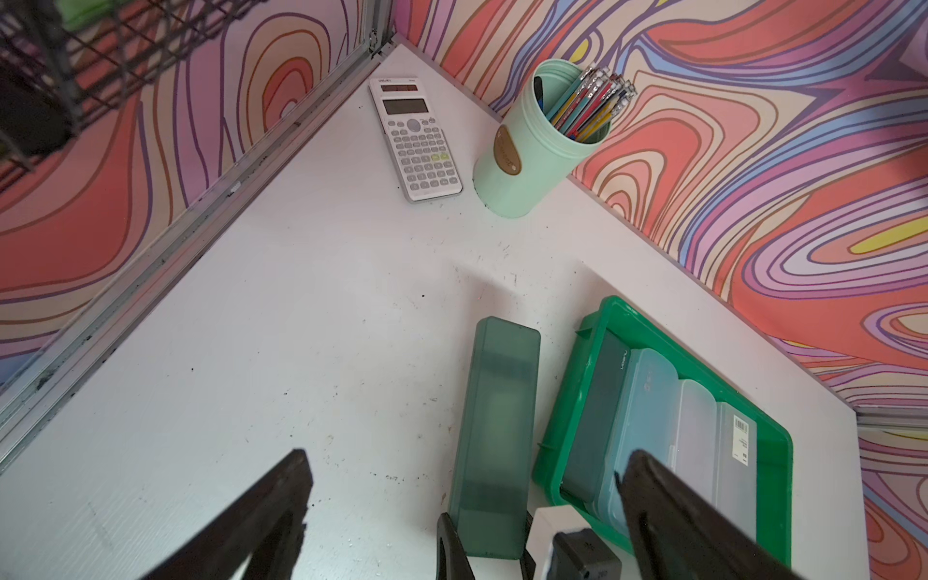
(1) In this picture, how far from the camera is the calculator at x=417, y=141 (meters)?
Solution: 0.431 meters
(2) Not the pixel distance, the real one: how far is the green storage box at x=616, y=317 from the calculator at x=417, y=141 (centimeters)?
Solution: 34.7 centimeters
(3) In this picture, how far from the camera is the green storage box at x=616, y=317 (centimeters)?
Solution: 44.0 centimeters
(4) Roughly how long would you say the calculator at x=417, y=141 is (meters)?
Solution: 0.172 meters
